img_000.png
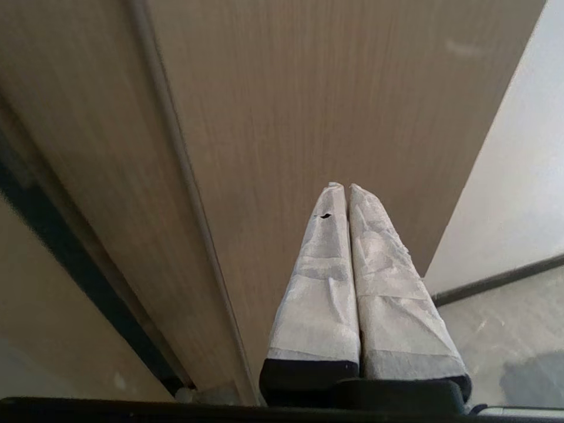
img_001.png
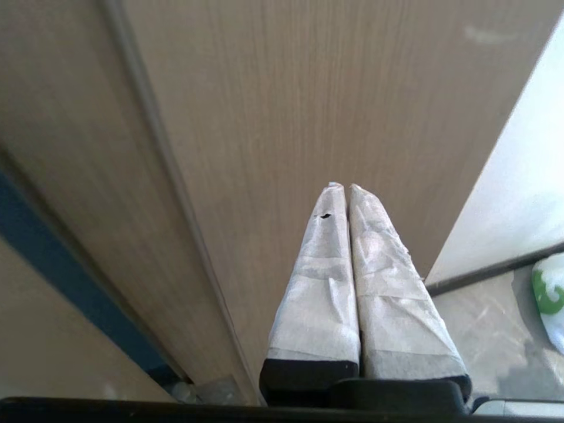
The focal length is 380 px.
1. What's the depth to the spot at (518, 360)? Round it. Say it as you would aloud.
Seventy-five centimetres
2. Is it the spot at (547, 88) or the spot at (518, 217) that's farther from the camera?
The spot at (518, 217)
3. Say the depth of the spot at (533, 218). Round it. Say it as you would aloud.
Seventy-two centimetres
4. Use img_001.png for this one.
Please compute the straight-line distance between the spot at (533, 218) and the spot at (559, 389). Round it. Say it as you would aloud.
Thirty-four centimetres
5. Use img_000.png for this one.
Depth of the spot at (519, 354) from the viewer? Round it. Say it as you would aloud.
Seventy-seven centimetres
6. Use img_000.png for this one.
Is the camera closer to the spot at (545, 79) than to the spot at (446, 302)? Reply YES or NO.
YES
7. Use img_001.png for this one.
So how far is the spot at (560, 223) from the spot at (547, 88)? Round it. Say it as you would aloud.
Forty-seven centimetres
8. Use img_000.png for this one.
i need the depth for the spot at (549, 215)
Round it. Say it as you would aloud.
Seventy-two centimetres
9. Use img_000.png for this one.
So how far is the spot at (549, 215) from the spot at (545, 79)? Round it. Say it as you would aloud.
Thirty-eight centimetres
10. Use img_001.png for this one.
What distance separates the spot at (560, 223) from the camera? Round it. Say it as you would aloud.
Seventy-nine centimetres
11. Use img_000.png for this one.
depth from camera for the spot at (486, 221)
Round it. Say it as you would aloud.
Sixty-six centimetres
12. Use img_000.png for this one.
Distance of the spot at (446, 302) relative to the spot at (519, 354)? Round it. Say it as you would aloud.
Eighteen centimetres
